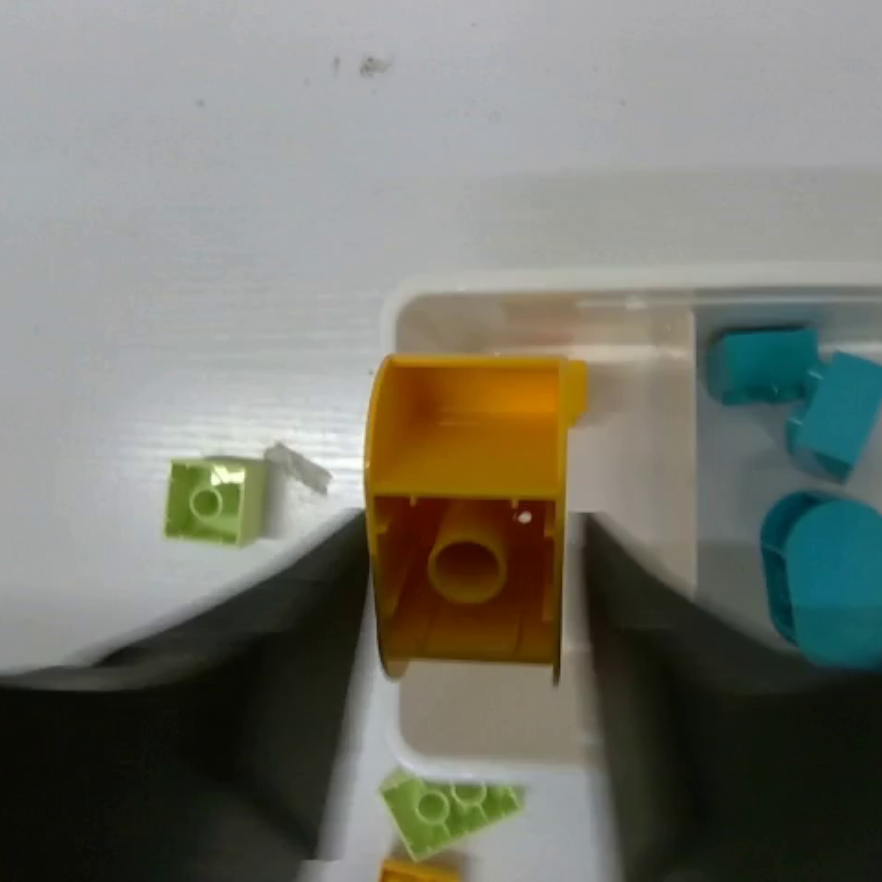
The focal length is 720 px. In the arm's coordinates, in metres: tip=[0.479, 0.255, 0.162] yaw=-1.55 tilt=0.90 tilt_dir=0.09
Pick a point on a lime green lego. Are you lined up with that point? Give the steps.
Lime green lego: at (215, 495)
Where the gripper would land if lowered vertically: (475, 528)
Error right in the image ≈ -0.120 m
Error up in the image ≈ -0.001 m
Image right, in the arm's axes = (cos(yaw), sin(yaw)) = (cos(-1.55), sin(-1.55)) = (0.021, -1.000)
Image up, in the arm's axes = (-sin(yaw), cos(yaw)) = (1.000, 0.021)
Move = error right × image right + error up × image up = -0.120 × (0.021, -1.000) + (-0.001) × (1.000, 0.021) = (-0.004, 0.120) m
Target = tip + move = (0.479, 0.255) + (-0.004, 0.120) = (0.475, 0.375) m
Length of the move = √((-0.004)² + 0.120²) = 0.120 m
Lined up (within 0.02 m)? 0.120 ≥ 0.02, so no
